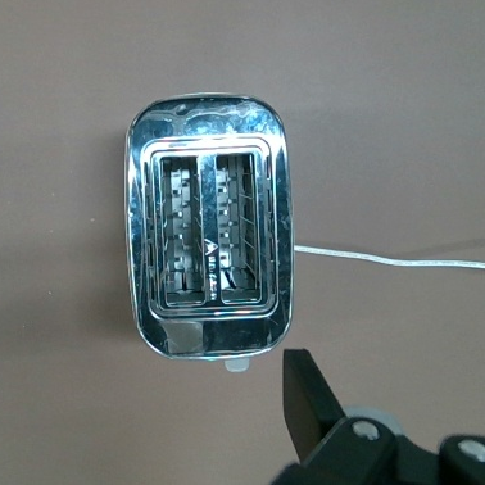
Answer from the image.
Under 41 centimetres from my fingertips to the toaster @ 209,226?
yep
